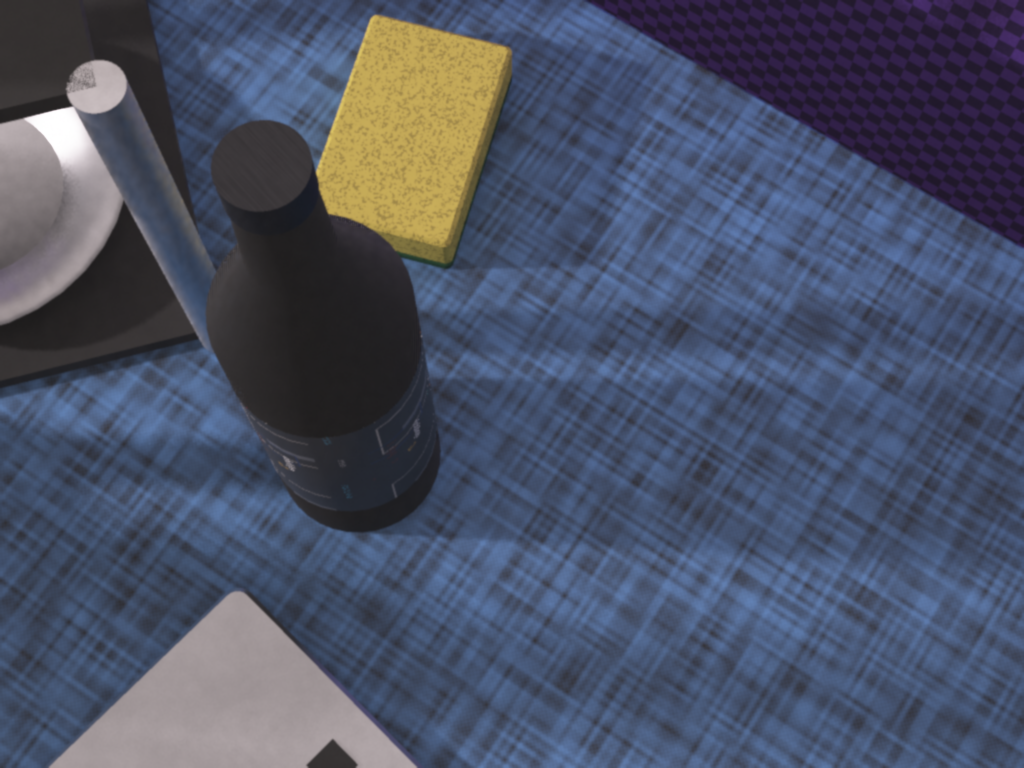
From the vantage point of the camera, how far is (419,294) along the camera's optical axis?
790mm

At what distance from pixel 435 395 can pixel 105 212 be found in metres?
0.18

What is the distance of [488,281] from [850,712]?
10.38 inches

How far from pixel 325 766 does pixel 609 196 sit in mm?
307

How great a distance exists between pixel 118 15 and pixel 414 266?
205 millimetres

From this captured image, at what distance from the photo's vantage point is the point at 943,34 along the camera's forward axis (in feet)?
3.13

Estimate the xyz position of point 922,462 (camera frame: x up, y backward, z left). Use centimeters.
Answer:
(-3.7, -76.0, -19.2)

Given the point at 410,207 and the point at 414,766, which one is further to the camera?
the point at 410,207

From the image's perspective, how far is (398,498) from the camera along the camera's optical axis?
0.72m

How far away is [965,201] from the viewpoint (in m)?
1.09

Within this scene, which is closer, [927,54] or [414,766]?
[414,766]

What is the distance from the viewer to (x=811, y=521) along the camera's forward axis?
0.75 meters

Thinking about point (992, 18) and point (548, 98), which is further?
point (992, 18)

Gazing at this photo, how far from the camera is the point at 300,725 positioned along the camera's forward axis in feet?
2.33

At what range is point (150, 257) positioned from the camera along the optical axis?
0.79 metres

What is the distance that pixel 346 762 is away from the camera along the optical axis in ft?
2.31

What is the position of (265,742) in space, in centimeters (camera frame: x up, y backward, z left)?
(-15.7, -70.9, 10.8)
